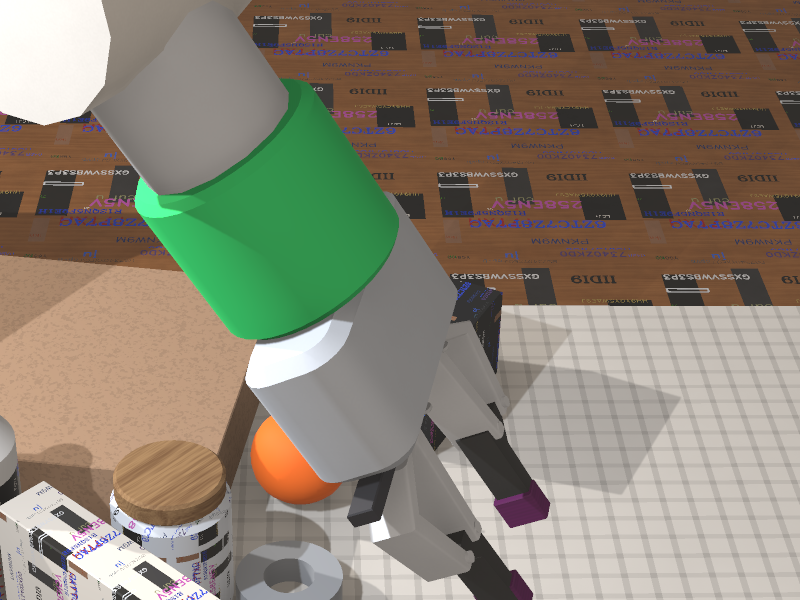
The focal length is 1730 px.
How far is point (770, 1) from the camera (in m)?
3.57
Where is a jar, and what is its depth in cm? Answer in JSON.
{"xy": [178, 510], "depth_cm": 99.6}
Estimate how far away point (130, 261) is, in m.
2.63
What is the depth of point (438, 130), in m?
3.03
